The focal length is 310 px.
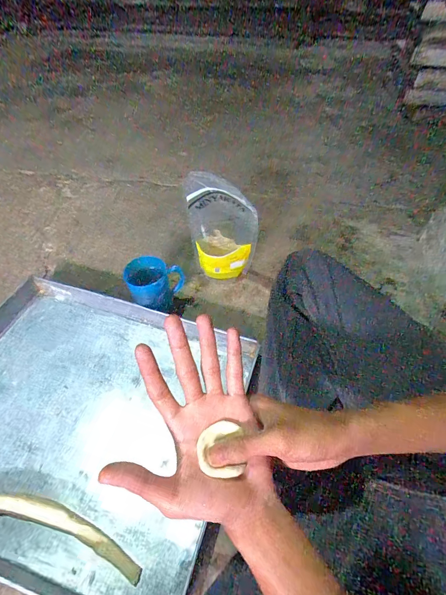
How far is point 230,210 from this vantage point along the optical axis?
59.7 cm

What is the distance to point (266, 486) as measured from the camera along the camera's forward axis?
0.27m

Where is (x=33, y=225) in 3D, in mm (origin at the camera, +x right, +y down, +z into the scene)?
(-489, -186, 793)

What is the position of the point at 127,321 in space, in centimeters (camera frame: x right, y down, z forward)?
(-19.9, 5.0, 63.6)

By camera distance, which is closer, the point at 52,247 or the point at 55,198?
the point at 52,247

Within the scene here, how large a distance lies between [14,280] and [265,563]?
722mm

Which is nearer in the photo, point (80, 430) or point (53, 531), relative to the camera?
point (53, 531)

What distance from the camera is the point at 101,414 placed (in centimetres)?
53.5

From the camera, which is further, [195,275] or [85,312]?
[195,275]

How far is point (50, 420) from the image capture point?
1.707ft

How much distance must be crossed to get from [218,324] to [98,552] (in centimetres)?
41.1

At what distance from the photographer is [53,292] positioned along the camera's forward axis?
25.93 inches

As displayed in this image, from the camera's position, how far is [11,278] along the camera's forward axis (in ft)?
2.29

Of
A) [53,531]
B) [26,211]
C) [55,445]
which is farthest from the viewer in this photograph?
[26,211]

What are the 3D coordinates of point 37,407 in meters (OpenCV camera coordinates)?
(-0.321, 0.191, 0.533)

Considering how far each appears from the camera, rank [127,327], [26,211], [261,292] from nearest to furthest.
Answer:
[127,327], [261,292], [26,211]

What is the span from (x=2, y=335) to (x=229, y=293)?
18.31 inches

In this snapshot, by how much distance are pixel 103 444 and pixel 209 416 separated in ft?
1.07

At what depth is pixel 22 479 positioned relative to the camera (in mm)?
459

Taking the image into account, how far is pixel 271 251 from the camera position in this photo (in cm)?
72.0

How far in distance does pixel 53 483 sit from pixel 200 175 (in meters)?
0.54

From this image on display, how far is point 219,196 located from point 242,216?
0.209ft

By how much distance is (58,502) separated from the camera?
444mm
